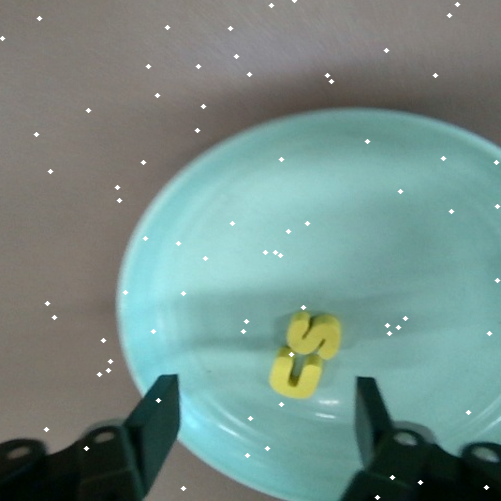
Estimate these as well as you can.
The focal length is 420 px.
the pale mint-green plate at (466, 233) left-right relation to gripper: right
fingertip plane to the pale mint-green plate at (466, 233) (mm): 15
